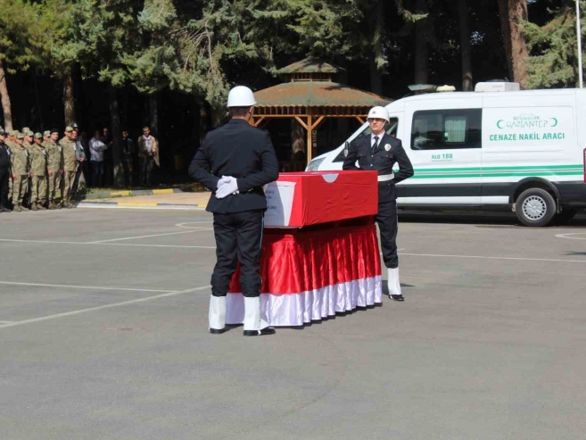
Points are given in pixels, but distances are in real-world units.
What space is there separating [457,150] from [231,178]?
1361 centimetres

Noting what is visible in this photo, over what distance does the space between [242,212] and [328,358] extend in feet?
4.93

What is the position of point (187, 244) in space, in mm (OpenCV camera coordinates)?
(-1678, 384, 17184)

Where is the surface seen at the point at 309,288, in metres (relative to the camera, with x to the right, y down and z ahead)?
(0.14, 0.61, 9.56)

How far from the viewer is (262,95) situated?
30.4 meters

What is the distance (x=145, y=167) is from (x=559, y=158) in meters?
19.8

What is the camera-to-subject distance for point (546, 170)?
69.0 feet

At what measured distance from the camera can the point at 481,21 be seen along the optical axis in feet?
118

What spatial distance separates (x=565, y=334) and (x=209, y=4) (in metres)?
25.3

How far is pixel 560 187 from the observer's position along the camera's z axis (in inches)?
826

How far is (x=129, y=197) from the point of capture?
31.7 meters

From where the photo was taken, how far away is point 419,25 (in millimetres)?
32298

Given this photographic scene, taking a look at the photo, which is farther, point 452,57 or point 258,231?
point 452,57

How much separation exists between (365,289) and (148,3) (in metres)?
23.3

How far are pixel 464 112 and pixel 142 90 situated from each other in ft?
44.3

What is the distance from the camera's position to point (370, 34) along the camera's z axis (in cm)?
3209

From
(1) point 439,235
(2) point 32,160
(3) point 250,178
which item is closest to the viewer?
(3) point 250,178

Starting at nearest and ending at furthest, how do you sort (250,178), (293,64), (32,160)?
(250,178) → (32,160) → (293,64)

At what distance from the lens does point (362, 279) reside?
10571 mm

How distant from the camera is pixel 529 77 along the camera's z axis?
28796 millimetres

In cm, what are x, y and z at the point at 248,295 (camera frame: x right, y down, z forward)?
(-37, 63, 891)

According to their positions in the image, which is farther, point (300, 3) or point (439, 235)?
point (300, 3)

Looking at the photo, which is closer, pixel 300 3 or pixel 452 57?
pixel 300 3
